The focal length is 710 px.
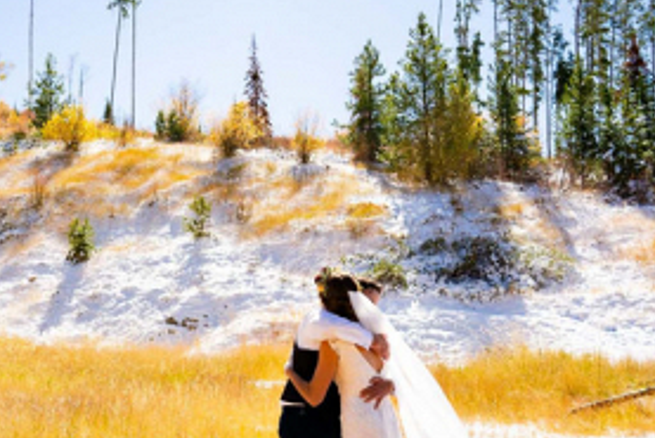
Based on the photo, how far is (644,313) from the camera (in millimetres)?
22178

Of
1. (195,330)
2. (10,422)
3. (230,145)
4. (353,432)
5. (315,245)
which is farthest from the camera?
(230,145)

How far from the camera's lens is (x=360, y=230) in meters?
26.6

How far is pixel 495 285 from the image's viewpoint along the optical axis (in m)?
23.7

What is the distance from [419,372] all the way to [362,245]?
859 inches

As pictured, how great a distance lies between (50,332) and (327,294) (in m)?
18.8

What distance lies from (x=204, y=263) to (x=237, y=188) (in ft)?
21.1

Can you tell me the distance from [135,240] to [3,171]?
34.6 ft

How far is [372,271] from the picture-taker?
77.2 feet

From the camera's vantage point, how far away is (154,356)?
1685 centimetres

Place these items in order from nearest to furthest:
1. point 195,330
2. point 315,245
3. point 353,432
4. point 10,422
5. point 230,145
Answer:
point 353,432 → point 10,422 → point 195,330 → point 315,245 → point 230,145

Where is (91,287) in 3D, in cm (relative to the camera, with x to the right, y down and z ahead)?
(-800, 230, 2308)

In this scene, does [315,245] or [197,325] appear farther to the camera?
[315,245]

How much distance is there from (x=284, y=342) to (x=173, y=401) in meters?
8.83

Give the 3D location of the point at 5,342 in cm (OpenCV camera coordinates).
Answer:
(-858, 326, 1778)

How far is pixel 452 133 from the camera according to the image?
2969 centimetres

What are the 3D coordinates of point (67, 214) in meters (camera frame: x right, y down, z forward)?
(-10.68, -0.21, 28.11)

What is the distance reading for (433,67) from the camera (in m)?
32.5

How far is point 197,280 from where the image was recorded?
23369mm

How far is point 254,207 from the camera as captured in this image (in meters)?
28.6

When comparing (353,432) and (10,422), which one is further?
(10,422)

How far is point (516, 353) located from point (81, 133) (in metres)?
24.9
